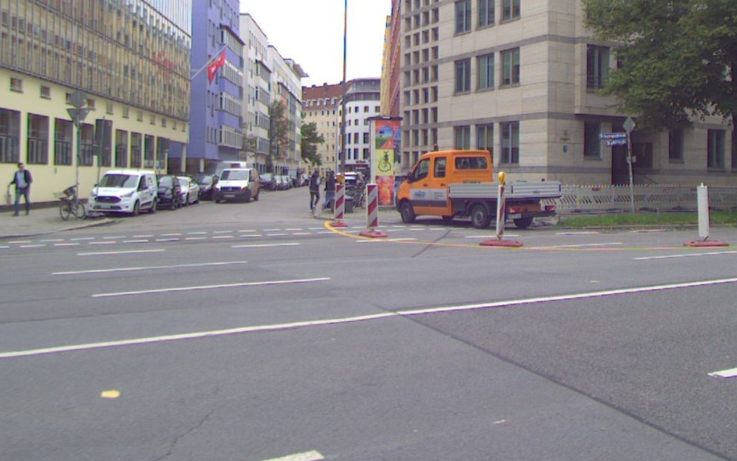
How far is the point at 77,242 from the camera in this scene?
48.6 ft

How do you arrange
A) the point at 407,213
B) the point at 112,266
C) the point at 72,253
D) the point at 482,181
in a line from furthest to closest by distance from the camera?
1. the point at 407,213
2. the point at 482,181
3. the point at 72,253
4. the point at 112,266

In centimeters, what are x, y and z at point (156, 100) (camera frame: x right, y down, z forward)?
(-1309, -777, 4612)

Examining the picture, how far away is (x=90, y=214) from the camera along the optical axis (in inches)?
999

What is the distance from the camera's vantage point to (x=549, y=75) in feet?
106

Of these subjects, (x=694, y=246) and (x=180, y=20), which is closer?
(x=694, y=246)

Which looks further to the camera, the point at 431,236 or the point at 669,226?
the point at 669,226

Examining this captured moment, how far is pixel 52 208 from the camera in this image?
86.2ft

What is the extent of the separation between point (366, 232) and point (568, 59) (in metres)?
19.4

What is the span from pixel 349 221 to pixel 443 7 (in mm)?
21191

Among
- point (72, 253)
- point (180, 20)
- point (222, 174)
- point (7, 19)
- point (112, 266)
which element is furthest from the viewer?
point (180, 20)

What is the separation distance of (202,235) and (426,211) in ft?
36.3

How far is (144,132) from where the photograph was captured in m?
45.9

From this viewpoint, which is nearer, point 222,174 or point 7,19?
point 7,19

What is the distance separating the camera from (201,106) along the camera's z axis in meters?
60.0

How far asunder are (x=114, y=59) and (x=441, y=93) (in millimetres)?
17083

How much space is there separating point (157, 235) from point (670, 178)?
994 inches

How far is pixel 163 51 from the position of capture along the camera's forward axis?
4715 cm

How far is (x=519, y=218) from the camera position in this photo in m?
23.0

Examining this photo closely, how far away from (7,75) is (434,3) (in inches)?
872

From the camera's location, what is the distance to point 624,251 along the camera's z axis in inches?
516

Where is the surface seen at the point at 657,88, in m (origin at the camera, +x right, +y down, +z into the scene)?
(10.28, -4.85, 25.72)

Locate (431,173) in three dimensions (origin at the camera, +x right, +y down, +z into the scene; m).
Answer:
(2.03, -1.77, 23.66)
